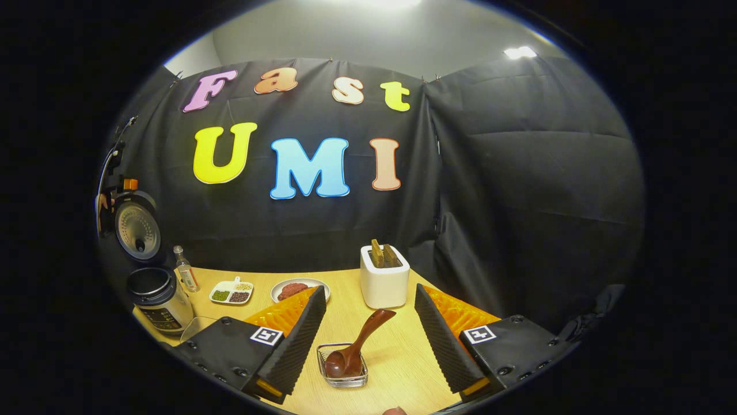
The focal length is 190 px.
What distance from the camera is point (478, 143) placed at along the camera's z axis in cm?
72.9

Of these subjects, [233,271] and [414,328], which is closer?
[414,328]

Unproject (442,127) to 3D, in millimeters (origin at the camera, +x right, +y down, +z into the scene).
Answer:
(423, -553, 927)

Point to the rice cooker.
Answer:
(154, 295)

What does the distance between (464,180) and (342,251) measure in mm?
739

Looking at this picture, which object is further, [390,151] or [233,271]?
[390,151]

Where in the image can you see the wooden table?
(397,369)

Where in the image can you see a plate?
(321,289)

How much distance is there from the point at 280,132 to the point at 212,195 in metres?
0.459

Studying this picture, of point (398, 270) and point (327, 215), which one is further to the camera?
point (327, 215)

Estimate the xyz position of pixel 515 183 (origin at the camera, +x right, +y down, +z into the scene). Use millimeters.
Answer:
(601, -130, 585)

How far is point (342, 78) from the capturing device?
0.796 m

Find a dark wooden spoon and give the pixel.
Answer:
(352, 351)

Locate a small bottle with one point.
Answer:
(185, 270)

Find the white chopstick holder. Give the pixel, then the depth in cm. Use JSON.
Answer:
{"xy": [383, 278], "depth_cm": 44.8}

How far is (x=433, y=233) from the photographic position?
102.6cm

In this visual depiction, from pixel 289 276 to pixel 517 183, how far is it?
1.035 metres

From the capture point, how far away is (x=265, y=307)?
430 mm

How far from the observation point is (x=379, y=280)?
0.448 metres

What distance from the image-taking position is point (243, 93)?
0.589 m

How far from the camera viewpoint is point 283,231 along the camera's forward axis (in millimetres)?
767

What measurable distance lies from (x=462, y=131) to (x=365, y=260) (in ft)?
2.834

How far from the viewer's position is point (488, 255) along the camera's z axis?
2.339ft
